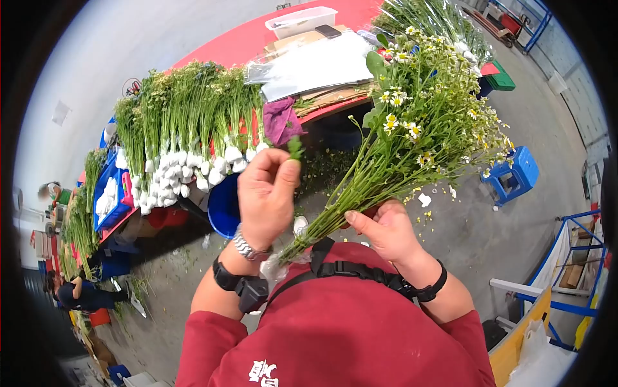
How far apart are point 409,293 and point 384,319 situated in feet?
0.33

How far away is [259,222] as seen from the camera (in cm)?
23.0

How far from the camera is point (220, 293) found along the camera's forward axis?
0.842 feet

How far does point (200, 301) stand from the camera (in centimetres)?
26.2

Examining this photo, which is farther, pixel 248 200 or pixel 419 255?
pixel 419 255

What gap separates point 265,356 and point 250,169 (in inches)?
8.97

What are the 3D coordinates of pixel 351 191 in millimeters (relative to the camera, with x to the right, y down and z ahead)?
(49, -14, 270)

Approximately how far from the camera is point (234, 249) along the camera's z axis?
254 millimetres

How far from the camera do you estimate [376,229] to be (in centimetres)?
26.7

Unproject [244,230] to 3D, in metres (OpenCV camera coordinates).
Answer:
(-0.093, 0.037, 0.247)

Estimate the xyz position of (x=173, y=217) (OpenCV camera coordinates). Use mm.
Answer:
(-1268, 134, 1436)

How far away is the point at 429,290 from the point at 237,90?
97.4 cm

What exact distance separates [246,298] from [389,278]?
256mm

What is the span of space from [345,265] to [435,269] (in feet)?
0.52

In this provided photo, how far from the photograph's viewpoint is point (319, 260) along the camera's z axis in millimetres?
355

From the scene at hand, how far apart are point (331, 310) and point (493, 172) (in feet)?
6.90

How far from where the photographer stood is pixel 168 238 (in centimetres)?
157.2

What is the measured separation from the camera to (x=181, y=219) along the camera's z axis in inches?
57.82

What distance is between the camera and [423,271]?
263mm
